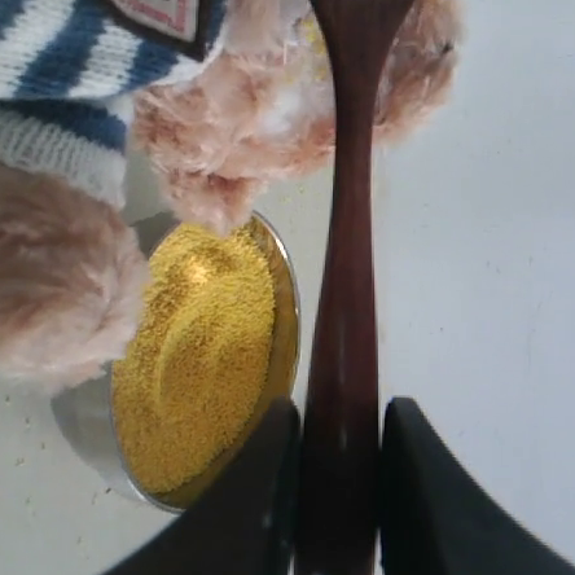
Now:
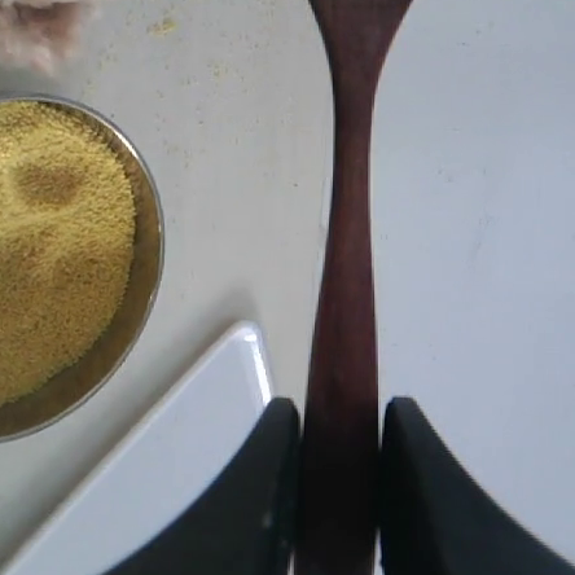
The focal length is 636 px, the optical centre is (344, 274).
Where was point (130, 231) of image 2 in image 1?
[271, 321]
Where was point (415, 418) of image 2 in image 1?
on the gripper
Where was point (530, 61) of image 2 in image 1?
[558, 162]
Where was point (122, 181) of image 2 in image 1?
[267, 277]
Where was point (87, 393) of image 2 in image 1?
hidden
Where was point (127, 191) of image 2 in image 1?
[270, 285]
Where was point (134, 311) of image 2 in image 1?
[276, 393]
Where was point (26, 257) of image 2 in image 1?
[198, 345]
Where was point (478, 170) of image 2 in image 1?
[523, 259]
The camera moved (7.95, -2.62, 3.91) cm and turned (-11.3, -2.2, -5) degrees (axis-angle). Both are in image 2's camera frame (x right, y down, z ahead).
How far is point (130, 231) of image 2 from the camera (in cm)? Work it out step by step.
Match in image 1: (271, 321)
Lens distortion: small
With the camera's turn undone = (271, 321) rotated by (11.3, 2.2, 5) degrees = (297, 190)
Parallax in x = 297 - 130 = 167 px
Pixels from centre = 297 - 344 = -47 px
Depth = (focal length * move right - pixels from centre * move ahead) / parallax = (636 * 7.95 - (-47) * 3.91) / 167 = (5056.2 - (-183.77)) / 167 = 5239.97 / 167 = 31.4 cm
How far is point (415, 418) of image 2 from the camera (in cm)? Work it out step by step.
Match in image 1: it moves with the camera, so can't triangulate
Depth: about 10.6 cm
